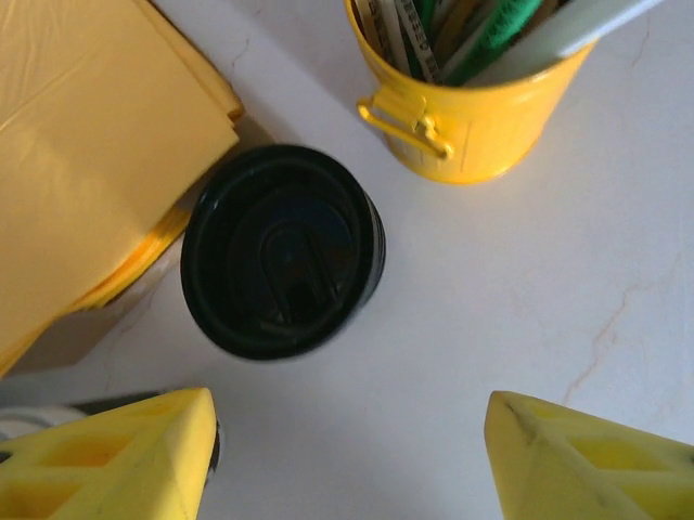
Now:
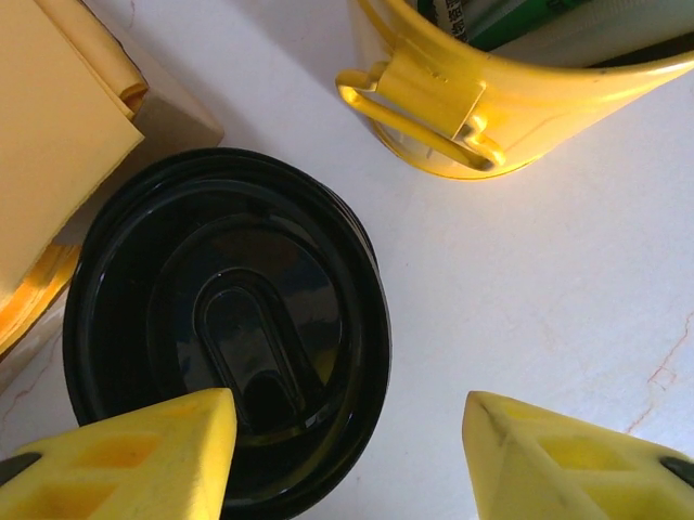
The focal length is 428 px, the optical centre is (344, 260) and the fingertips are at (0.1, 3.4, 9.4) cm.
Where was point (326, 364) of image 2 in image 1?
[341, 280]
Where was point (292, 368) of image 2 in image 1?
[319, 279]
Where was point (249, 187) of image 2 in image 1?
[304, 164]
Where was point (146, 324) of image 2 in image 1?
[229, 253]
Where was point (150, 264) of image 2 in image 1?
[236, 215]
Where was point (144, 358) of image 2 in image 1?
[225, 274]
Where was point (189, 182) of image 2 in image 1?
[266, 161]
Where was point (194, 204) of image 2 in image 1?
[268, 175]
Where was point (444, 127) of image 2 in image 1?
[407, 123]
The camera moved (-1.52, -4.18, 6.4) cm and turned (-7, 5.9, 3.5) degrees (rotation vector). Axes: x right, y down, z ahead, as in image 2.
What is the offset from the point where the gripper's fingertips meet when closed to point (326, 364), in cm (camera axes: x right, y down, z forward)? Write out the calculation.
Match in image 1: (341, 280)
Lens distortion: small
With the camera's turn undone = (341, 280) rotated by (7, -5.9, -3.5) degrees = (296, 229)
Disparity in y = 229 - 364 = -135 px
Pixels from centre = 229 - 260 = -31 px
Depth = (focal length * move down - pixels from centre * move ahead) / disparity = (428 * (-4.18) - (-31) * 6.4) / (-135) = (-1789.04 - (-198.4)) / (-135) = -1590.64 / (-135) = 11.8 cm
Right of the camera = (x - centre x) * depth / focal length = (326 - 344) * 11.8 / 428 = -0.5 cm
Down from the camera = (y - centre y) * depth / focal length = (364 - 260) * 11.8 / 428 = 2.9 cm
Offset = (right, down, depth) - fingertips = (-0.5, 2.9, 11.8) - (0.1, 3.4, 9.4) = (-0.6, -0.5, 2.4) cm
Would the fingertips close on that exact spot? no
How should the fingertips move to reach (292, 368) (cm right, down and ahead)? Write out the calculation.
Match in image 1: (319, 279)
Lens distortion: small
With the camera's turn undone = (319, 279) rotated by (7, -5.9, -3.5) degrees = (274, 229)
Disparity in y = 229 - 368 = -139 px
Pixels from centre = 229 - 260 = -31 px
Depth = (focal length * move down - pixels from centre * move ahead) / disparity = (428 * (-4.18) - (-31) * 6.4) / (-139) = (-1789.04 - (-198.4)) / (-139) = -1590.64 / (-139) = 11.4 cm
Right of the camera = (x - centre x) * depth / focal length = (292 - 344) * 11.4 / 428 = -1.4 cm
Down from the camera = (y - centre y) * depth / focal length = (368 - 260) * 11.4 / 428 = 2.9 cm
Offset = (right, down, depth) - fingertips = (-1.4, 2.9, 11.4) - (0.1, 3.4, 9.4) = (-1.5, -0.5, 2.0) cm
Would the fingertips close on that exact spot? no
